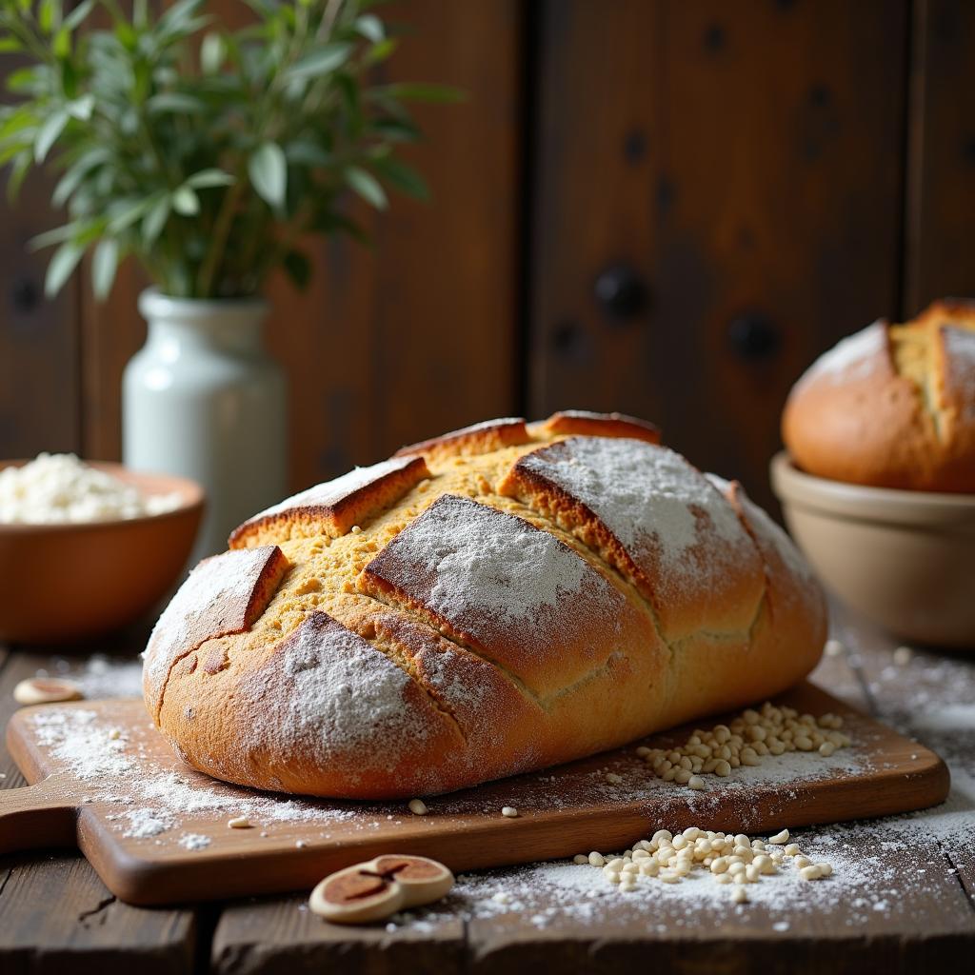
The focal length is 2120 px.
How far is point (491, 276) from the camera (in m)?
1.387
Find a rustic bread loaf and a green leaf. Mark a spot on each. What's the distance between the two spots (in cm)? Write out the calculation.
Rustic bread loaf: pixel (481, 616), depth ≈ 85.5 cm
Green leaf: pixel (420, 92), depth ≈ 121.7 cm
Difference across the image ≈ 28.1 cm
Depth difference = 121.7 − 85.5 = 36.2 cm
Total distance = √(difference across the image² + depth difference²) = √(28.1² + 36.2²) = 45.8 cm
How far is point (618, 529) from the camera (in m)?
0.905
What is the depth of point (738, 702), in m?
0.956
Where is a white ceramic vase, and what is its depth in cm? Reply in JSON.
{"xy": [208, 408], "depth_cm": 119.1}
